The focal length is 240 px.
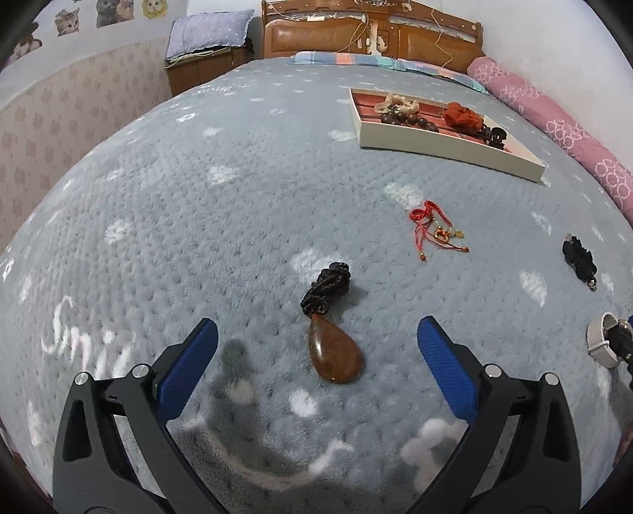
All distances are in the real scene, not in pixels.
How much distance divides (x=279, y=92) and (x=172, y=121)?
0.276 meters

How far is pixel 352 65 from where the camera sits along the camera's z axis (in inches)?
43.61

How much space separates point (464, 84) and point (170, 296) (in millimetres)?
1768

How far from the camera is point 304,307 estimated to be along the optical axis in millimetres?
134

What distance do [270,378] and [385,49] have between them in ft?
6.661

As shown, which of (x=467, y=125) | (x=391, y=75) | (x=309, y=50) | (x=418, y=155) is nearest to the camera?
(x=418, y=155)

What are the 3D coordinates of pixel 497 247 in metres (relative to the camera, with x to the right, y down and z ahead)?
(0.165, -0.004, 0.178)

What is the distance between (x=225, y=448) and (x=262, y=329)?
70mm

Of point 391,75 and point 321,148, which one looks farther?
point 391,75

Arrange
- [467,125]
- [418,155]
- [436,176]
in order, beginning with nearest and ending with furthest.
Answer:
1. [436,176]
2. [418,155]
3. [467,125]

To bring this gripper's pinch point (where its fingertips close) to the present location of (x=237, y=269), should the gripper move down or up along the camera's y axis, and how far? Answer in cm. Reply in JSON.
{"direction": "up", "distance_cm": 2.3}

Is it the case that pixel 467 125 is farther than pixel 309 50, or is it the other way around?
pixel 309 50

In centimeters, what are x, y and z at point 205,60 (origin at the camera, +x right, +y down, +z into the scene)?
(-80.0, -138.4, 122.6)

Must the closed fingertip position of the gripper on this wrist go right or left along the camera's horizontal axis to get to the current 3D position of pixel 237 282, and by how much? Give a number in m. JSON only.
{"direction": "left", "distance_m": 0.050}

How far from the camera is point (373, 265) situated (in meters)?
0.165

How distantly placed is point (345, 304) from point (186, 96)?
2.848ft

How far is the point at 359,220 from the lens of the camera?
0.195 metres

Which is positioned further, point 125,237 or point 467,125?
point 467,125

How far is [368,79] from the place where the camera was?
2.383ft

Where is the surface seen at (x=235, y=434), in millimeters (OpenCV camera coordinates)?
(-37, 84, 85)

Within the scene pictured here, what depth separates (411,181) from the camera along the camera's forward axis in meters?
0.238

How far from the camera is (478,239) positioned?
184mm

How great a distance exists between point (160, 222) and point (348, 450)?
0.721ft

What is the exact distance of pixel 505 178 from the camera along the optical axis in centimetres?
26.6

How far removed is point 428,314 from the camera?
0.138 m

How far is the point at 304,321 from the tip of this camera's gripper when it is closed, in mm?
10

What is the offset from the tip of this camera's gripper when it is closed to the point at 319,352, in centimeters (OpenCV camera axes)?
(0.2, 1.6, -1.4)
